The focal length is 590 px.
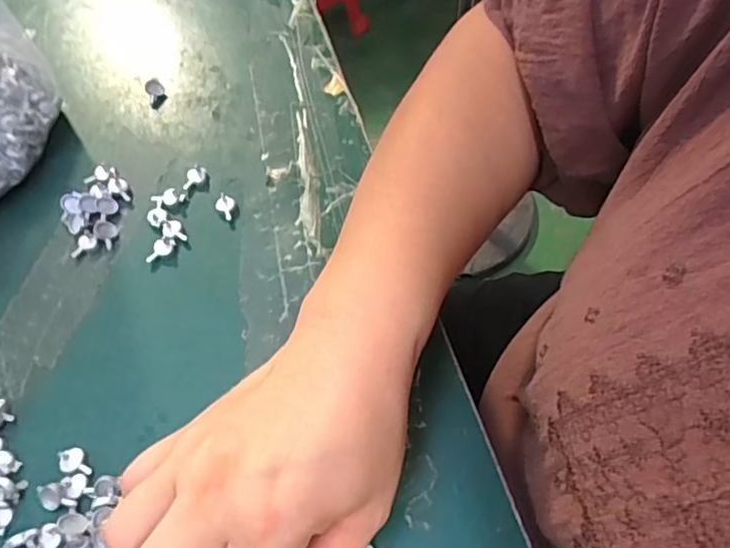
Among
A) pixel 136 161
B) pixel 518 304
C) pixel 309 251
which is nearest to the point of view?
pixel 309 251

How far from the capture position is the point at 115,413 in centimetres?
28.8

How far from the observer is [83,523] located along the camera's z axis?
25.6 cm

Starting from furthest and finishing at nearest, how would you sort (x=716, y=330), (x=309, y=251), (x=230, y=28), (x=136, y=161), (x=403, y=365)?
(x=230, y=28), (x=136, y=161), (x=309, y=251), (x=403, y=365), (x=716, y=330)

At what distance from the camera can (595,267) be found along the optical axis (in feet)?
0.754

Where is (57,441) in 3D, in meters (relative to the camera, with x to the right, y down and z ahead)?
(-0.141, 0.078, 0.280)

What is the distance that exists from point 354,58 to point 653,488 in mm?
1714

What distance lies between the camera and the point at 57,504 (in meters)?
0.263

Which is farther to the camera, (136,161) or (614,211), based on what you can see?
(136,161)

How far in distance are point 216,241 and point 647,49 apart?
0.233 m

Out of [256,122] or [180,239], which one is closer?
[180,239]

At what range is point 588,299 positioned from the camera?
22.2 centimetres

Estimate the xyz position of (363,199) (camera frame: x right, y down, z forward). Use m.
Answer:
(0.000, -0.033, 0.271)

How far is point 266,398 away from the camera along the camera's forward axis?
0.214m

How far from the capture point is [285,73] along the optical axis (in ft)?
1.346

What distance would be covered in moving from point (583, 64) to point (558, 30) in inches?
0.80

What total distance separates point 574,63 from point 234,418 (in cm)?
20.5

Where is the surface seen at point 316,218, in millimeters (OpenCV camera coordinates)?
(-26, -31, 343)

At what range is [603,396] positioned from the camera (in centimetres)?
20.5

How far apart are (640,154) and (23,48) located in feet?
1.173

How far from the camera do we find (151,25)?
43.9cm

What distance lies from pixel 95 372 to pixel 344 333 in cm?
15.0

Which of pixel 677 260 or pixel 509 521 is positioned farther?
pixel 509 521
